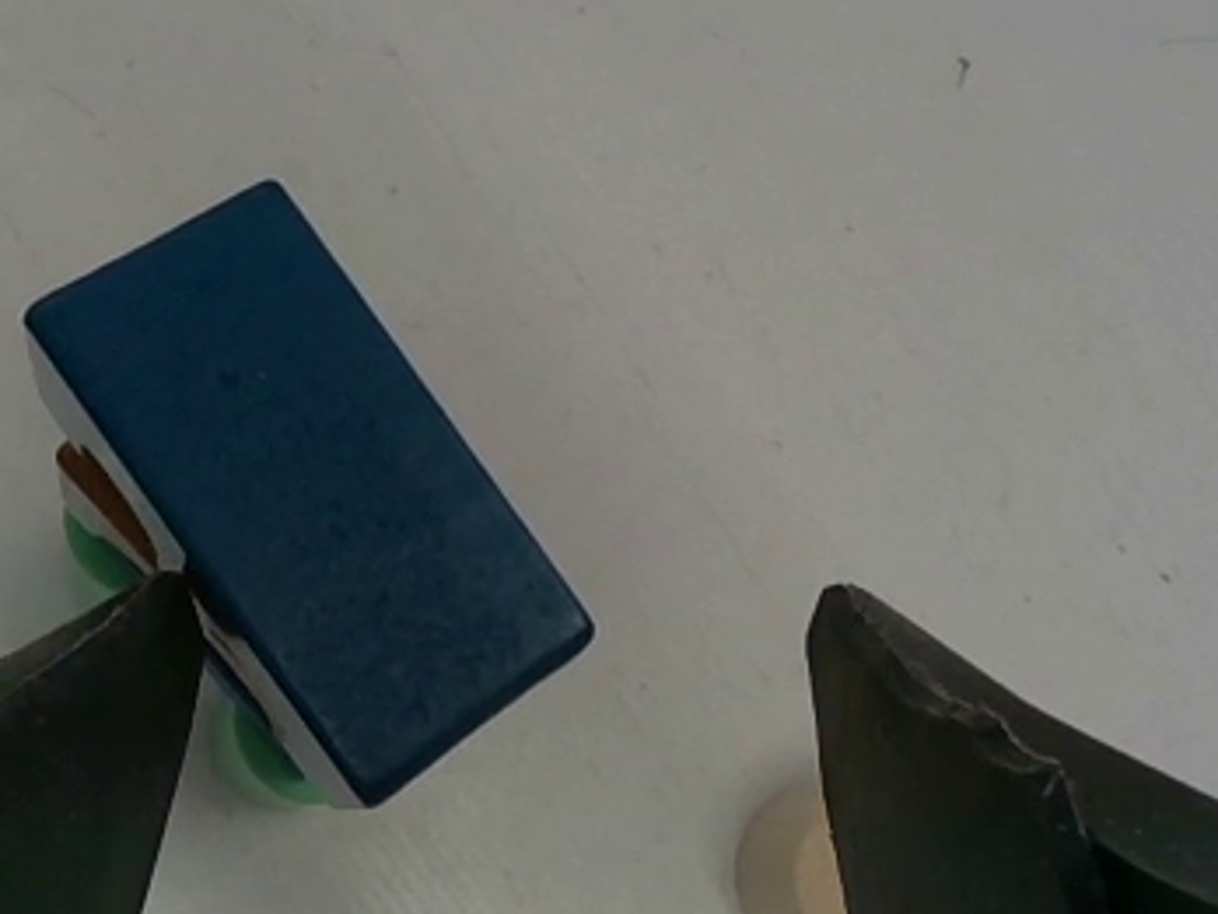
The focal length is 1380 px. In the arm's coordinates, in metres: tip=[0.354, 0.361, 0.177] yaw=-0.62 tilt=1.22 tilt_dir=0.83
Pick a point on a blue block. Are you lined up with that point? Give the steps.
Blue block: pixel (306, 488)
Where the gripper would land if lowered straight down: (499, 617)
Error right in the image ≈ -0.024 m
Error up in the image ≈ 0.009 m
Image right, in the arm's axes = (cos(yaw), sin(yaw)) = (cos(-0.62), sin(-0.62)) = (0.814, -0.581)
Image up, in the arm's axes = (-sin(yaw), cos(yaw)) = (0.581, 0.814)
Move = error right × image right + error up × image up = -0.024 × (0.814, -0.581) + 0.009 × (0.581, 0.814) = (-0.014, 0.021) m
New position = tip + move = (0.354, 0.361) + (-0.014, 0.021) = (0.340, 0.382) m
Length of the move = √((-0.014)² + 0.021²) = 0.025 m
Lined up (within 0.02 m)? 0.025 ≥ 0.02, so no
